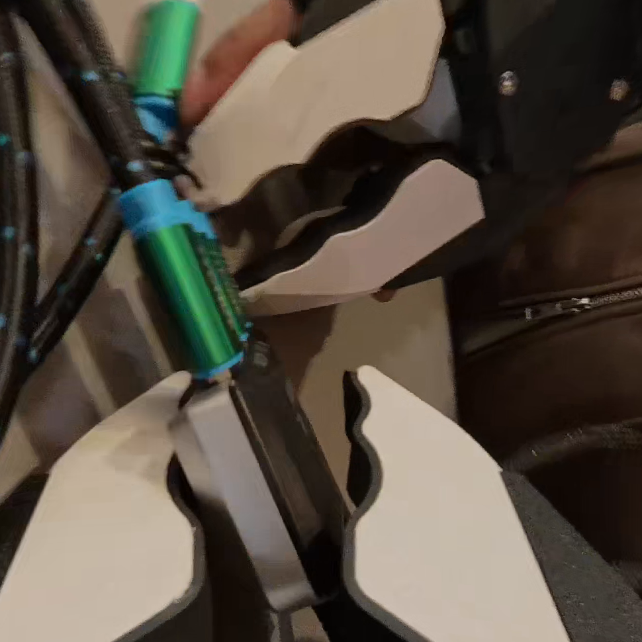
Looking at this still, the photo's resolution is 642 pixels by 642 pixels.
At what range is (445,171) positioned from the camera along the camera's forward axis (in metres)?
0.175

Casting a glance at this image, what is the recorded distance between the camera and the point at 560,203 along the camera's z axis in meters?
0.379

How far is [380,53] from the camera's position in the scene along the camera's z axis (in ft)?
0.511

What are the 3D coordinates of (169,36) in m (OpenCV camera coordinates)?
(-0.035, -0.061, 0.130)

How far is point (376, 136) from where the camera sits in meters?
0.197

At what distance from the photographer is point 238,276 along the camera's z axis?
0.167 metres

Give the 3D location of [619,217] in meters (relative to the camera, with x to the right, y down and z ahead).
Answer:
(0.175, -0.056, 0.352)

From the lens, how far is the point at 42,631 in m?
0.058

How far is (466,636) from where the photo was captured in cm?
6.2

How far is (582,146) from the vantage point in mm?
190

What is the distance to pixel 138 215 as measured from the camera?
0.287 ft
